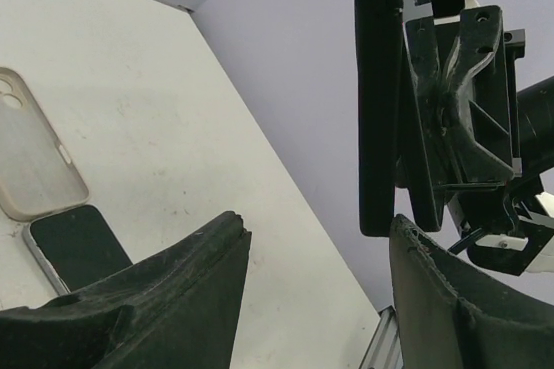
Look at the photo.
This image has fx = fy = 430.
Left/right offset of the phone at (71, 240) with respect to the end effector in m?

0.212 m left

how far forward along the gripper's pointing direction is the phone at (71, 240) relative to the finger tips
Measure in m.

0.099 m

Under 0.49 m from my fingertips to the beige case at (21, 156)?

yep

